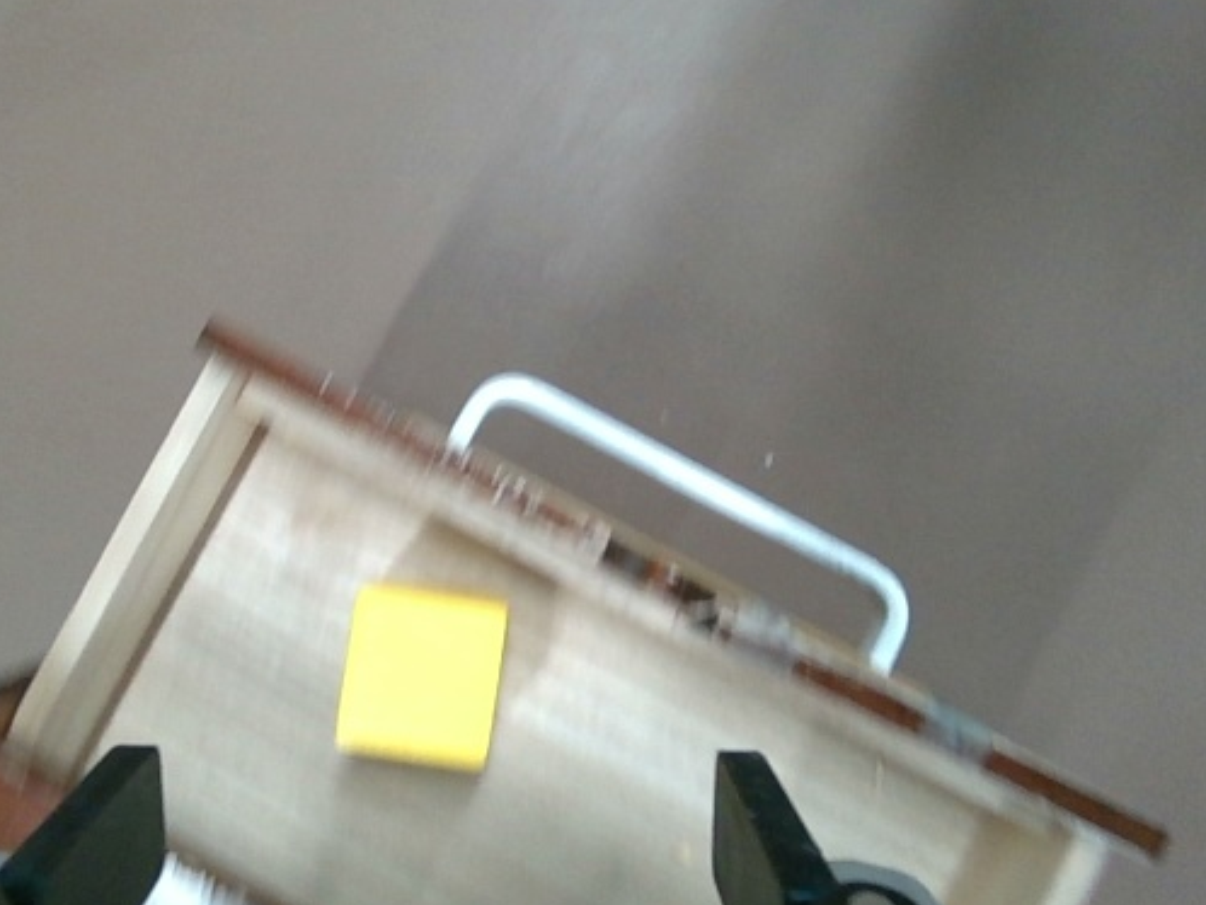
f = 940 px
<question>If the arm picks up objects in order from the left of the image to the right, which does it grab first, the yellow block at pixel (422, 671) or the white handle?</question>
<answer>the yellow block</answer>
<question>If a robot mixed up left and right and fetched what it thought was the right one of the yellow block at pixel (422, 671) and the white handle in this image, which would it bring, the white handle or the yellow block at pixel (422, 671)?</question>
<answer>the yellow block</answer>
<question>A curtain is raised over the photo from its bottom edge. Which of the white handle or the yellow block at pixel (422, 671) gets covered first?</question>
<answer>the yellow block</answer>
<question>Assuming the white handle and the yellow block at pixel (422, 671) were identical in real size, which would cover fewer pixels, the yellow block at pixel (422, 671) or the white handle?</question>
<answer>the white handle</answer>
